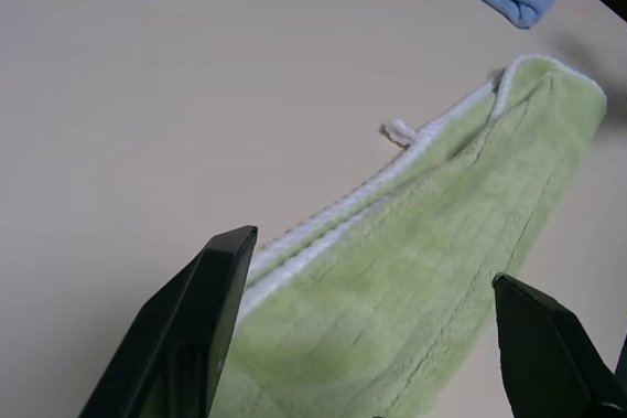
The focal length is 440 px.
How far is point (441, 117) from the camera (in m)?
0.335
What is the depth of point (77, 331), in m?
0.182
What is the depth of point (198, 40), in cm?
28.9
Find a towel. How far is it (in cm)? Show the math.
Location: (419, 271)
Edge pixels: (286, 234), (469, 350)
Span in pixels = √((469 − 286)² + (350 − 234)²) = 217 px
Actual span ≈ 12.1 cm
Depth = focal length × actual span / span in pixels = 440 × 12.1 / 217 = 24.5 cm
